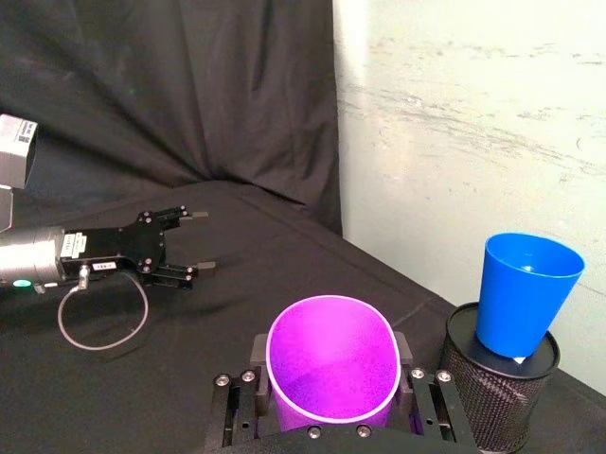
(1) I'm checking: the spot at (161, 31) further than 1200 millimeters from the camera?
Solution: no
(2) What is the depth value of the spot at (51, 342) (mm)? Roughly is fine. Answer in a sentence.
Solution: The spot at (51, 342) lies at roughly 429 millimeters from the camera.
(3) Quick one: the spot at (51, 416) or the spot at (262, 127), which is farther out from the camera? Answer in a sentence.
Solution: Out of the spot at (262, 127) and the spot at (51, 416), the one further from the camera is the spot at (262, 127).
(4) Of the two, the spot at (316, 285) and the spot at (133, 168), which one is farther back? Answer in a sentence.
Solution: Comparing how far the spot at (316, 285) and the spot at (133, 168) are from the camera, the farther is the spot at (133, 168).
